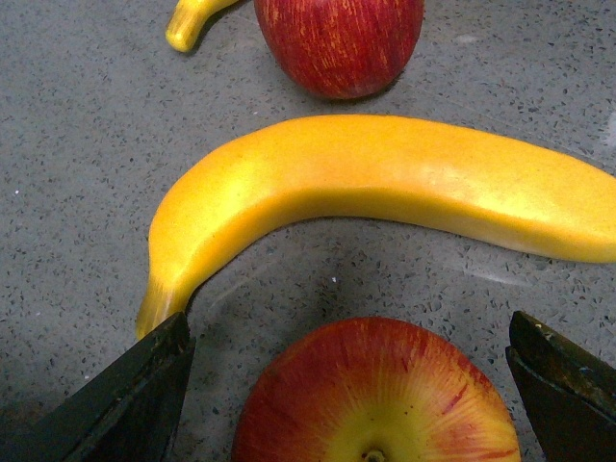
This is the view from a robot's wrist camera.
the depth move for the banana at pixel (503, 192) to reach the streaked apple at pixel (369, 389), relative to the camera, is closer
In the frame, the streaked apple relative to the banana is on the left.
the on-screen vertical direction for getting the streaked apple to the banana is up
